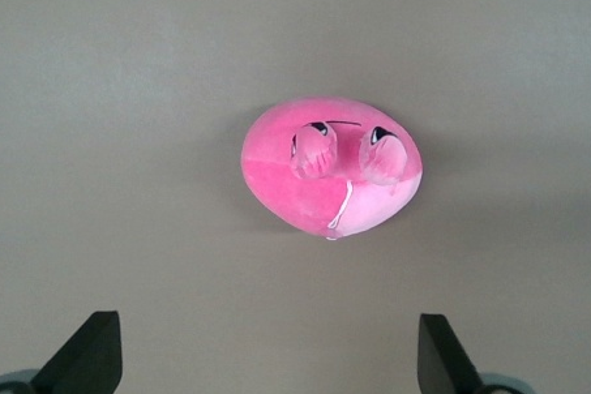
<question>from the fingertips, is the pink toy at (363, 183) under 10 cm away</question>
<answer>no</answer>
